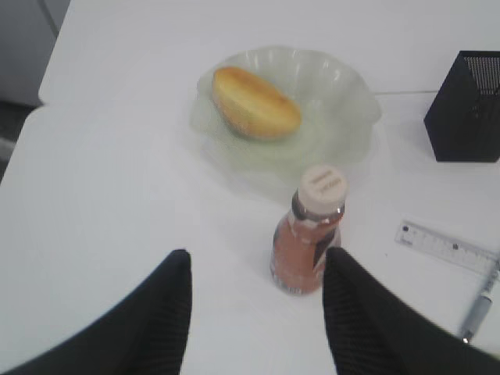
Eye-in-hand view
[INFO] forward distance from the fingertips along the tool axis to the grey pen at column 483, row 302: 19.7 centimeters.
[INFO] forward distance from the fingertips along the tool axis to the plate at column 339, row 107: 38.0 centimeters.
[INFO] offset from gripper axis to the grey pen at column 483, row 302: Right by 21.5 centimeters, then down by 16.9 centimeters.
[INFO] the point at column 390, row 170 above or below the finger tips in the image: Above.
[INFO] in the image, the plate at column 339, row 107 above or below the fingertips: Above.
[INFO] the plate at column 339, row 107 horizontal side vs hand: Right.
